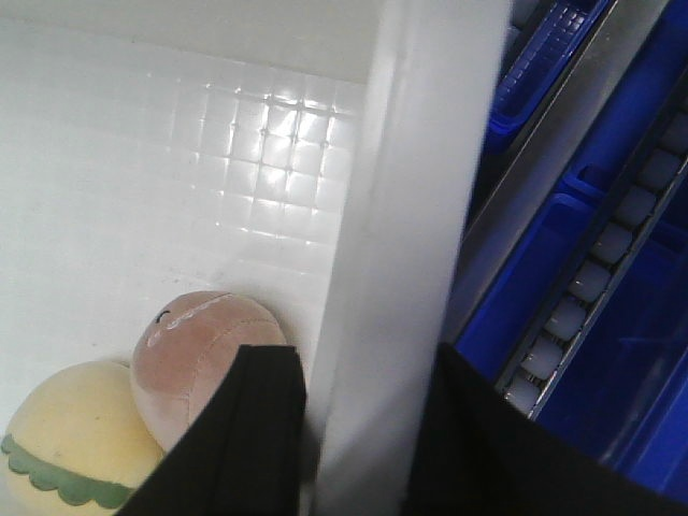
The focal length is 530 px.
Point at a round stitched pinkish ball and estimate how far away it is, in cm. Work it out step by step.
Position in the image: (187, 348)
Edges: (137, 405), (252, 300)
Apparent span = √((252 - 137)² + (405 - 300)²) = 156 px
Actual span ≈ 7.1 cm
Distance from the camera = focal length × actual span / apparent span = 530 × 7.1 / 156 = 24.1 cm
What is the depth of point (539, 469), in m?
0.068
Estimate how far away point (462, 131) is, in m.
0.077
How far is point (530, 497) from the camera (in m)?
0.062
